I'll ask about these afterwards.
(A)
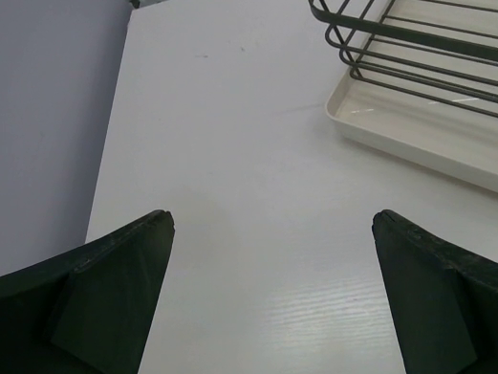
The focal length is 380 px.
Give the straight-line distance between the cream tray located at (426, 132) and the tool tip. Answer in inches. 9
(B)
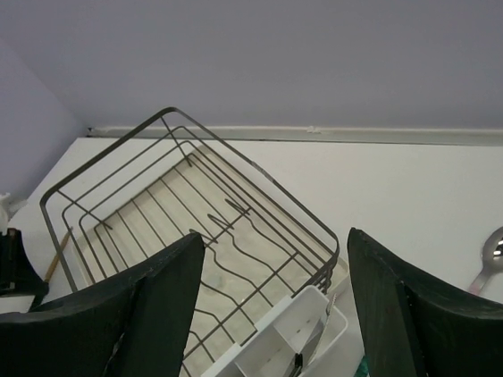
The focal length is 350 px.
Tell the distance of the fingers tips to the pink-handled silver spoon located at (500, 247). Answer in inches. 15
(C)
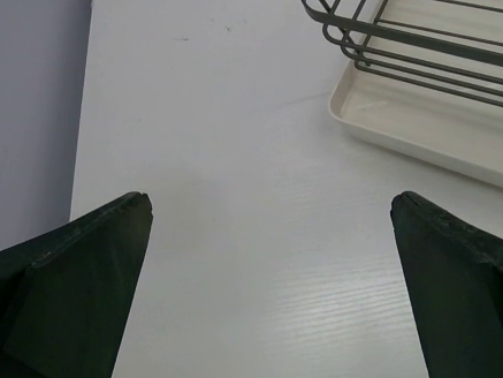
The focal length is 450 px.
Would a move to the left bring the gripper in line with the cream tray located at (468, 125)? nope
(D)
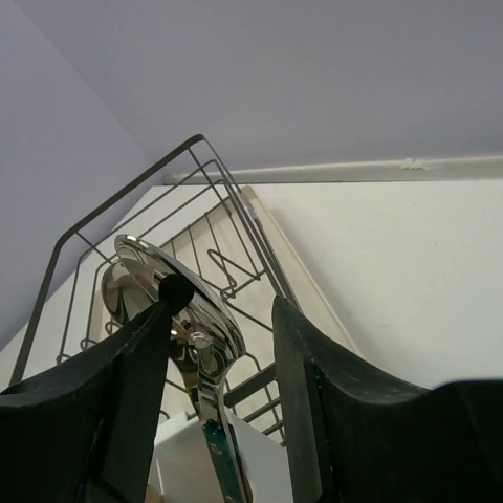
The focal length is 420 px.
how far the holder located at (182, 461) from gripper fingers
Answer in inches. 4
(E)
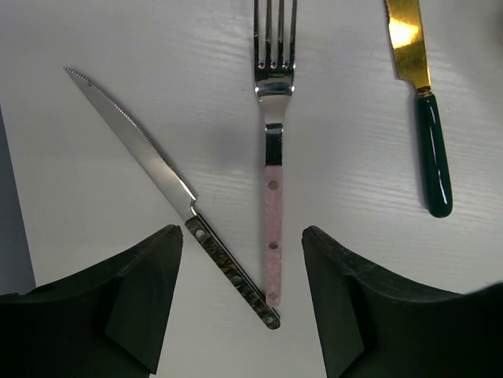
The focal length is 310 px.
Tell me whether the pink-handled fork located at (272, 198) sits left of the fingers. nope
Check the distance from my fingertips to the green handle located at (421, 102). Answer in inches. 5
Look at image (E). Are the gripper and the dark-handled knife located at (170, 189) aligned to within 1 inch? nope
